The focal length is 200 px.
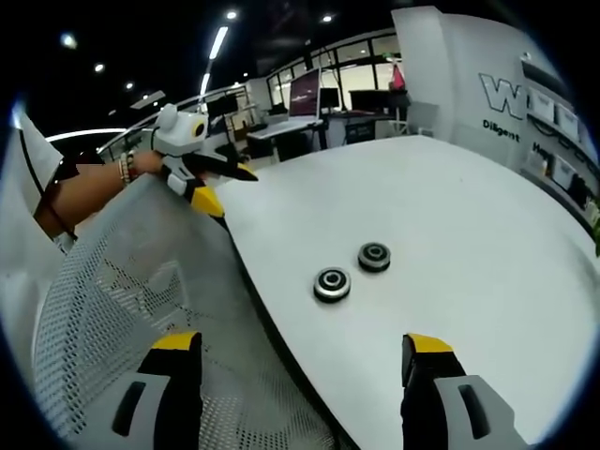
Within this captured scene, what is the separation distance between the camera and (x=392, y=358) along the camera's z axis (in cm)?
15.0

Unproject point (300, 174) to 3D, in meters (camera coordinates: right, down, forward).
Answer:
(-0.006, -0.173, 0.527)

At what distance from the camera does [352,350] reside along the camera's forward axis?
16.7 cm

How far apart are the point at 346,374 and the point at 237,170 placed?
0.34 meters

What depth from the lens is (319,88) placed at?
580 mm

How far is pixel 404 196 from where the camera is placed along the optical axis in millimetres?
373

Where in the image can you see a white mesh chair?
(142, 310)

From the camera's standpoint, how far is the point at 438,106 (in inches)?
53.20

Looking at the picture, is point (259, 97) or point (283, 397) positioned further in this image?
point (259, 97)

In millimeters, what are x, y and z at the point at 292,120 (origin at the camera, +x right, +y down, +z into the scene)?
(-46, -571, 843)

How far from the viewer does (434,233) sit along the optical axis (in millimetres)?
272

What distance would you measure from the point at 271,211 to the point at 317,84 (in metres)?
0.57

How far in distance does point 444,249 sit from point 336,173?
343 millimetres

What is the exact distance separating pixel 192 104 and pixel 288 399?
5.58 m

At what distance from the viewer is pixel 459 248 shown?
23.7cm

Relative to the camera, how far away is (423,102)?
1.48m

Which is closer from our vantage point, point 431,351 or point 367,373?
point 431,351

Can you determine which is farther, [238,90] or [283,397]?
[238,90]
